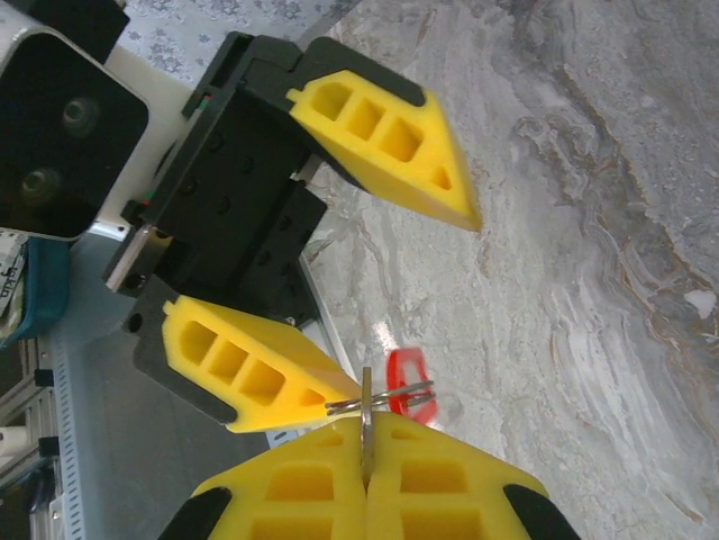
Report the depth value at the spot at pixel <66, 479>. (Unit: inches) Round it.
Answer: 25 in
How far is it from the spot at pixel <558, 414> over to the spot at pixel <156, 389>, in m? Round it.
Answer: 0.50 m
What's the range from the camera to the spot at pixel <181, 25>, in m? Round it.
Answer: 0.57 m
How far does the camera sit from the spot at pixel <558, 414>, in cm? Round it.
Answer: 36 cm
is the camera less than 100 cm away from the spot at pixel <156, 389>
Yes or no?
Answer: yes
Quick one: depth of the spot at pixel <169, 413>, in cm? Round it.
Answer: 57 cm
